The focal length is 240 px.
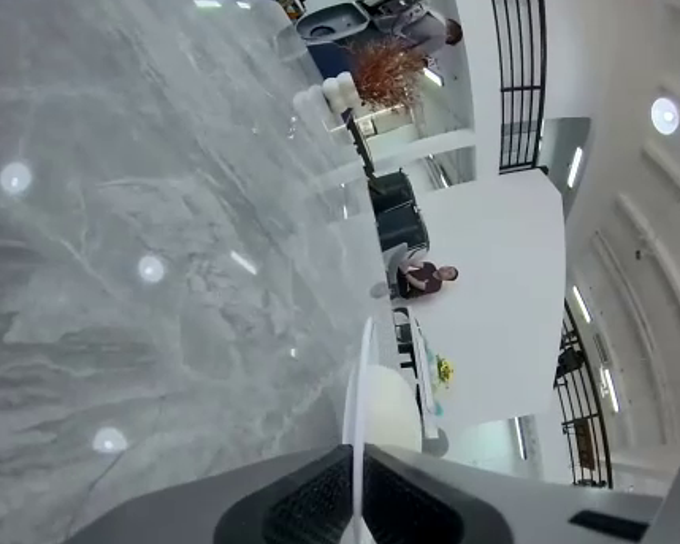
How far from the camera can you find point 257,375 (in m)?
0.11

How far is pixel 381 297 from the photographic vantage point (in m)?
0.51

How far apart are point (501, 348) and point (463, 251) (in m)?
1.52

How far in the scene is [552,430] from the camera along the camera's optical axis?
102.95 inches

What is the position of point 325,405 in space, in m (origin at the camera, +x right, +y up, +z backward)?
(-0.012, -0.102, -0.165)

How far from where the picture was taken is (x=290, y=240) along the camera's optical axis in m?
0.20

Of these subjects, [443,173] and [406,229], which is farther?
[443,173]

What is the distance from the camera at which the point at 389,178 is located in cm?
366.8

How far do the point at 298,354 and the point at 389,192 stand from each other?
3.65 meters

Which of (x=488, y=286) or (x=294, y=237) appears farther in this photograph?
(x=488, y=286)

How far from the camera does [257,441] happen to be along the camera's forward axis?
0.09 meters

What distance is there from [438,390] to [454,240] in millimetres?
2762

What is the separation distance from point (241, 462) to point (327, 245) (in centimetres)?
22.9

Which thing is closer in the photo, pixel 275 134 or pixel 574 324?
pixel 275 134

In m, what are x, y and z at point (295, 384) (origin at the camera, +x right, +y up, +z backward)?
(-0.029, -0.071, -0.140)

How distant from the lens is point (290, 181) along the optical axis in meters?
0.23

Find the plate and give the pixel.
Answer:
(362, 392)

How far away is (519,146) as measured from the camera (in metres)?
3.64
